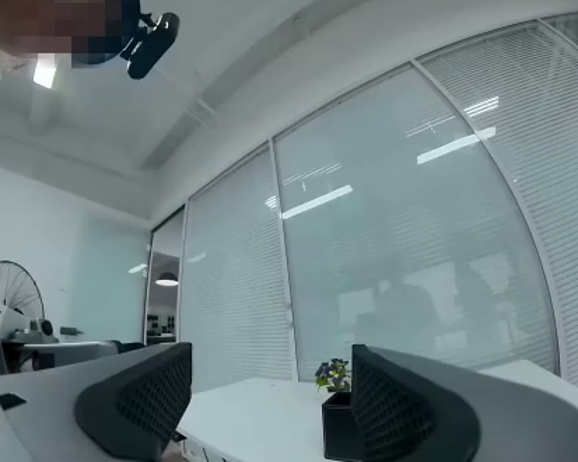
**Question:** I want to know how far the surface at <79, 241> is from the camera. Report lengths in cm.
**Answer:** It's about 160.5 cm away.

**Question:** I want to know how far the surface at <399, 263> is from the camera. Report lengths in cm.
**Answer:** It's about 81.4 cm away.

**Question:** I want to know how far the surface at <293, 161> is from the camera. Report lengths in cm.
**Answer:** It's about 132.5 cm away.

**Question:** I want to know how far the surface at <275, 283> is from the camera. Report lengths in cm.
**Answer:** It's about 111.6 cm away.

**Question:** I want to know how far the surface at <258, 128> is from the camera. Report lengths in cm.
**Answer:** It's about 163.7 cm away.

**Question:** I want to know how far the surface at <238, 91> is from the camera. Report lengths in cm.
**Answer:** It's about 209.4 cm away.

